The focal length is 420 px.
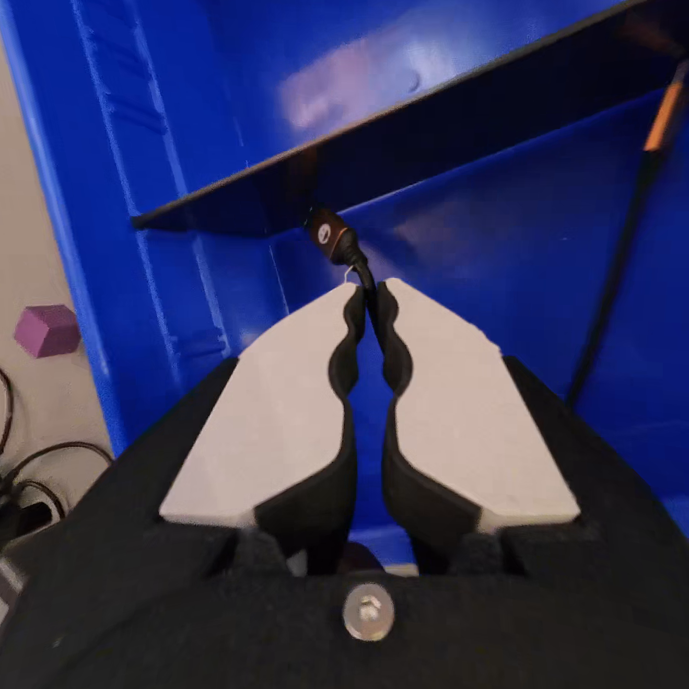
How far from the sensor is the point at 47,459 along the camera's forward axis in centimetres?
32.6

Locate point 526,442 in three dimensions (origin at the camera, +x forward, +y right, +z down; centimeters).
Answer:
(7.4, 3.3, 1.7)

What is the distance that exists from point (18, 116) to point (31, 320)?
0.454ft

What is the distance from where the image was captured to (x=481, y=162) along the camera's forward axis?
0.580 ft

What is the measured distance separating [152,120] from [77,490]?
0.869 ft

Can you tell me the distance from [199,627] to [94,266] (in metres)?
0.12

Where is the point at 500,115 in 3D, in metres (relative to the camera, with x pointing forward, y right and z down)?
(0.131, 0.052, -0.076)

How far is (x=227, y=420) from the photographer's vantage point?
0.08m

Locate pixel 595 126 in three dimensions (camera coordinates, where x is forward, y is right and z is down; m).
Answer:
(0.158, 0.103, -0.089)

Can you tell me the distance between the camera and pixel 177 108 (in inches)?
7.35

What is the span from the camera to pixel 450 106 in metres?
0.12

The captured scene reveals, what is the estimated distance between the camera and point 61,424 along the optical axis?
0.32m

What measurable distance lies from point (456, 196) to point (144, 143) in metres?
0.13

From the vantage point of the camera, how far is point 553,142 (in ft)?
0.54

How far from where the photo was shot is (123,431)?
143 millimetres

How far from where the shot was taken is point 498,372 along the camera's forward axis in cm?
8.8
